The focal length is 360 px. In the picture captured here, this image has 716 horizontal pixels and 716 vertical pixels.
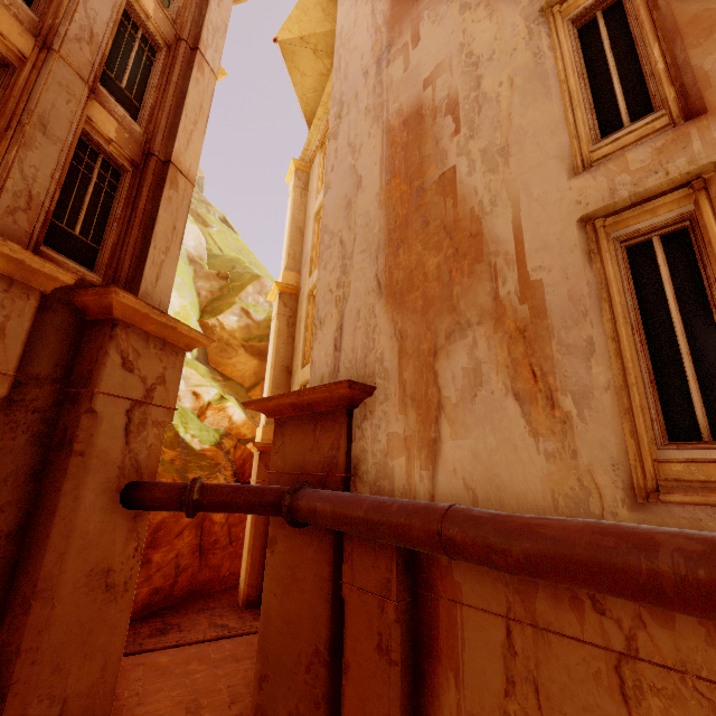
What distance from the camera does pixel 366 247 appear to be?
23.9 ft

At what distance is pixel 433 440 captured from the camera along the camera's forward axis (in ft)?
16.8

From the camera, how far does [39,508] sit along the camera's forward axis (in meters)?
5.73

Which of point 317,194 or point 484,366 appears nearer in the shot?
point 484,366

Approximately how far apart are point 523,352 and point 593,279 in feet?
3.70

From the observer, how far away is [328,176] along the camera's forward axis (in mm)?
9156

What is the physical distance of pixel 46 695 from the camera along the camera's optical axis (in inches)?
207

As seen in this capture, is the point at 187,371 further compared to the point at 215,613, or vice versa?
the point at 187,371

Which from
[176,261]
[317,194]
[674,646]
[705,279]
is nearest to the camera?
[674,646]

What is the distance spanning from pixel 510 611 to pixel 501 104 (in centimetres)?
698

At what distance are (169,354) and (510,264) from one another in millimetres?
6998

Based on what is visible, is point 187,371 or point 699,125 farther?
point 187,371

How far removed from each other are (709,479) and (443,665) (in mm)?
3463

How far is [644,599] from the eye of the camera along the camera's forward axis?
2.39 m

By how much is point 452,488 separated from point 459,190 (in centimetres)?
462

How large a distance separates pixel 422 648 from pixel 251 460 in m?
14.6

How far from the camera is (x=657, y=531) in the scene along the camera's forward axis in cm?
246

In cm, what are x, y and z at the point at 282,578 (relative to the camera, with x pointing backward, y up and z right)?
(-654, -403, -138)

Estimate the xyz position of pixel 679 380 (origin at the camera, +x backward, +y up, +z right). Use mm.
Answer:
(-3699, -237, 3324)

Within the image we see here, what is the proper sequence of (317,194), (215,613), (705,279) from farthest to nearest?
(317,194), (215,613), (705,279)

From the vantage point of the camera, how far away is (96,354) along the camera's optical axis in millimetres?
6426

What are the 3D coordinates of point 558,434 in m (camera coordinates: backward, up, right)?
(-3.97, -0.85, 2.23)

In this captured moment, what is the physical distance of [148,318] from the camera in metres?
7.06
